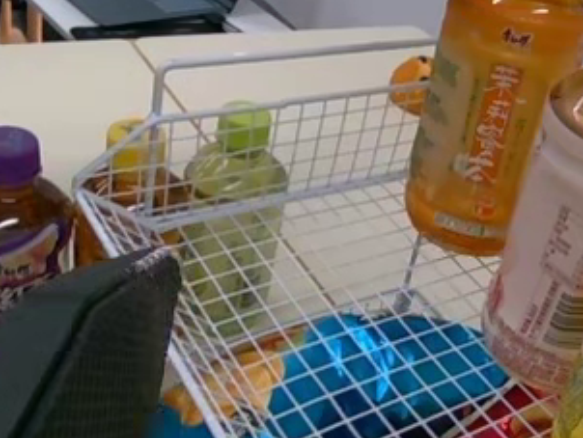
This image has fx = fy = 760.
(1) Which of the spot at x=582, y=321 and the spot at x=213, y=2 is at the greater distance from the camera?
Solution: spot at x=213, y=2
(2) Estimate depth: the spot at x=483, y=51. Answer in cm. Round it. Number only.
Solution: 27
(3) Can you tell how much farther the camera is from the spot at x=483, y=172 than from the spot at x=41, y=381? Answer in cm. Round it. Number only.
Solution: 23
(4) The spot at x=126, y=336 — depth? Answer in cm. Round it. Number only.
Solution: 9
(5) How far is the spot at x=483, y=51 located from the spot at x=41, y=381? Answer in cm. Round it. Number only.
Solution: 24
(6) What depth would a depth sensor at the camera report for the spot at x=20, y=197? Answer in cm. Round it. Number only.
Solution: 37
